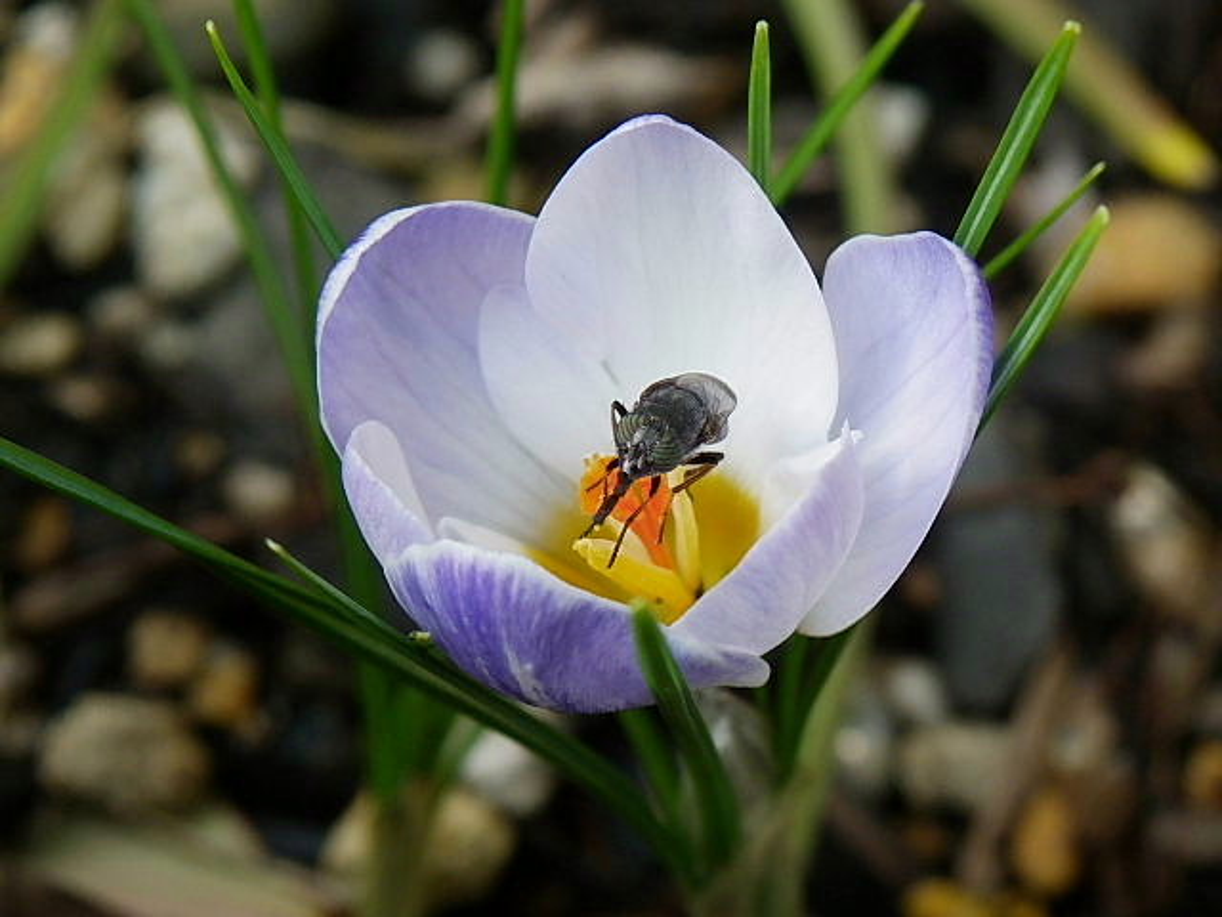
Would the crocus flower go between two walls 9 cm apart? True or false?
True
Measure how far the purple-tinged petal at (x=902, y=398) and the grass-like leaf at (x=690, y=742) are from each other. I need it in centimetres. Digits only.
2.6
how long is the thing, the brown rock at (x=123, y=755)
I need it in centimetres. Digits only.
1.6
